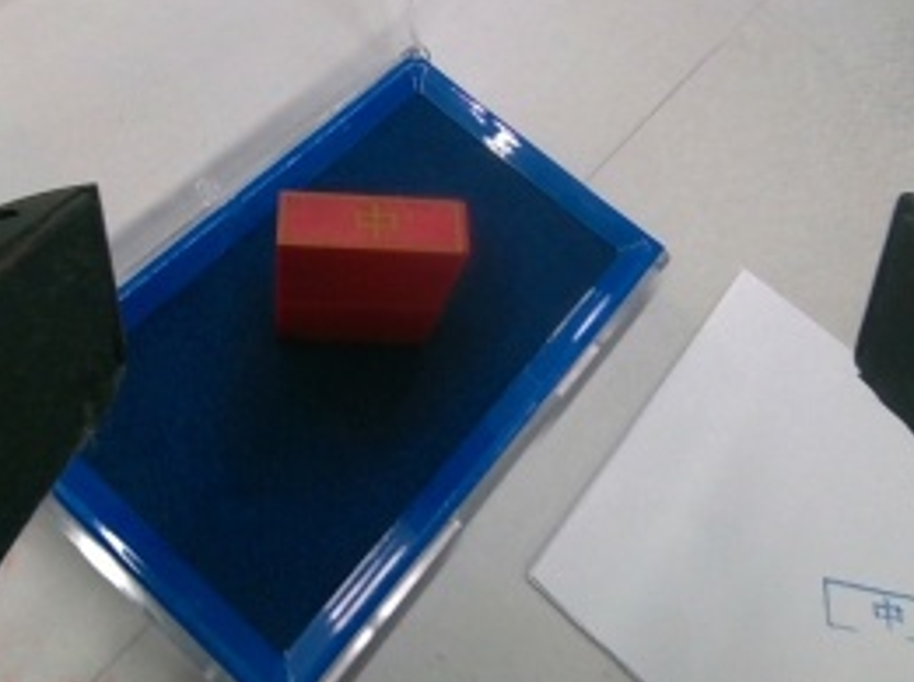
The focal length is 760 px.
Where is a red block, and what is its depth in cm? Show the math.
Position in the image: (372, 250)
Edges: (278, 267), (460, 267)
Size in the image = 460 - 278 = 182 px
Physical size: about 3.2 cm
Depth = focal length * physical size / size in the image = 760 * 3.2 / 182 = 13.4 cm
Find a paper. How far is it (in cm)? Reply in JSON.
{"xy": [786, 571], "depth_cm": 17.3}
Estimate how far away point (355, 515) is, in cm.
14.8
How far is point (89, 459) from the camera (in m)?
0.144
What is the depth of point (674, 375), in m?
0.189
